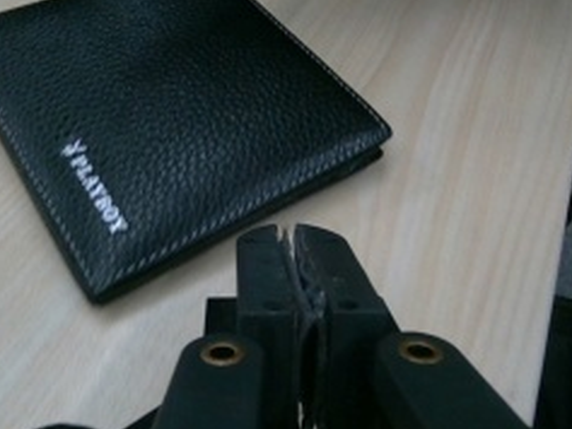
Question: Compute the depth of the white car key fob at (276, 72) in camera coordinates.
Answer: I don't see the white car key fob anywhere in the frame.

